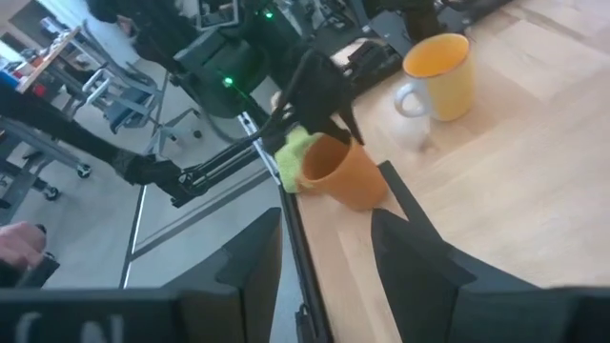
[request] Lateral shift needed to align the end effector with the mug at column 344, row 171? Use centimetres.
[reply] right by 3.8
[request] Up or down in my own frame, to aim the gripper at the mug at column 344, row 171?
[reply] down
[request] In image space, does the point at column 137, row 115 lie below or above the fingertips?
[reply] above
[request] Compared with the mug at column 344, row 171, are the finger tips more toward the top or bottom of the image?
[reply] bottom
